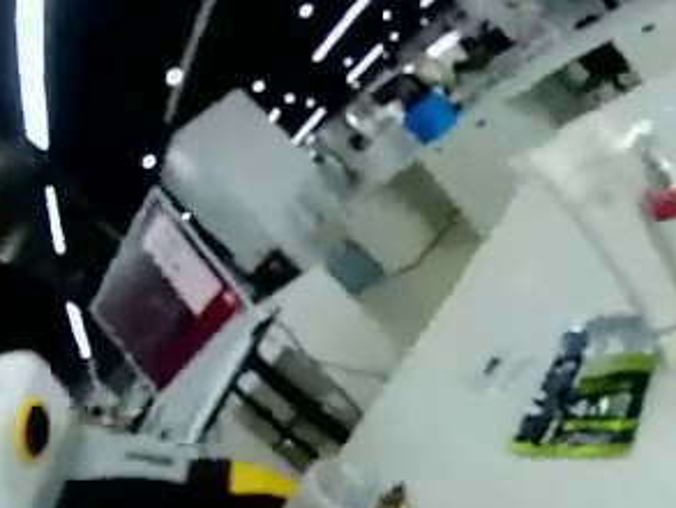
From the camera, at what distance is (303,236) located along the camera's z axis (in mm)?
4834

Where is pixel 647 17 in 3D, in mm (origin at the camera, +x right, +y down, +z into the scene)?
(1365, -1191, 1703)

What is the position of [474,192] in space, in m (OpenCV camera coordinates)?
(0.871, -0.421, 3.054)

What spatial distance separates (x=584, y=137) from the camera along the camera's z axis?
10.07 inches

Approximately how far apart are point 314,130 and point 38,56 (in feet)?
13.152

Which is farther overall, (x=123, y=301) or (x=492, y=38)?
(x=492, y=38)

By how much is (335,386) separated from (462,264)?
1474mm

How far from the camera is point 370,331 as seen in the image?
2246mm

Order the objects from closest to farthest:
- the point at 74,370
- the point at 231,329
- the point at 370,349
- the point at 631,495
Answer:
the point at 631,495
the point at 231,329
the point at 370,349
the point at 74,370

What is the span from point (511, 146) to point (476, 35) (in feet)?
10.882

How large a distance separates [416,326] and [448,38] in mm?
4080

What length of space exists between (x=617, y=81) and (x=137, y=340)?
3236mm

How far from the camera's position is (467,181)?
3.028 metres

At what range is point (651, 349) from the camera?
312 millimetres

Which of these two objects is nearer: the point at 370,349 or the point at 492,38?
the point at 370,349

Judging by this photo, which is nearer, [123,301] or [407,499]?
[407,499]

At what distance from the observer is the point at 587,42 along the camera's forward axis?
2.228m

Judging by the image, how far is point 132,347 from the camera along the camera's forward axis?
0.839m

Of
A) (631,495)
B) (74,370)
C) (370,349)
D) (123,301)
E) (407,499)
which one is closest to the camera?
(631,495)

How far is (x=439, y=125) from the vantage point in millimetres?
3116

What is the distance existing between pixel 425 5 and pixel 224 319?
226.23 inches

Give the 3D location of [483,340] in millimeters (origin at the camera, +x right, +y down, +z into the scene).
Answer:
(171, 98, 545)

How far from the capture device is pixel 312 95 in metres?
5.770
